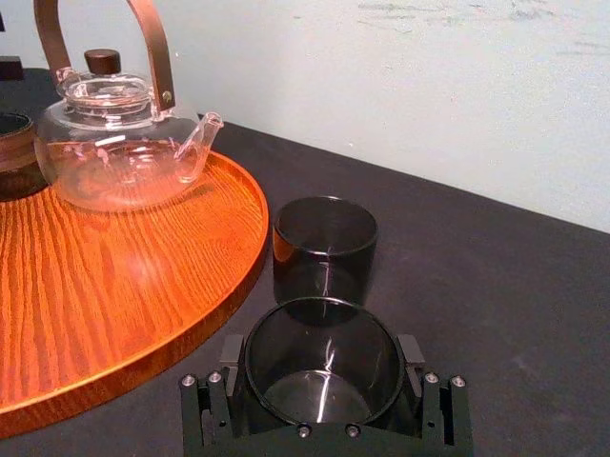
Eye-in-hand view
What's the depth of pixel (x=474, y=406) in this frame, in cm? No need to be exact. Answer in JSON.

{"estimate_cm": 20}

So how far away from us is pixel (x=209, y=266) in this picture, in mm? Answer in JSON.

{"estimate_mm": 282}

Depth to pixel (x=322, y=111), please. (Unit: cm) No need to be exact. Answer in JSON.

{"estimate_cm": 46}

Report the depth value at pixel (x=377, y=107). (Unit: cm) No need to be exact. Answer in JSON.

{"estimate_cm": 42}

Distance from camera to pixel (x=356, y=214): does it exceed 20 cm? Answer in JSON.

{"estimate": true}

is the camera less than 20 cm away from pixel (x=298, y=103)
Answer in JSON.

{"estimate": false}

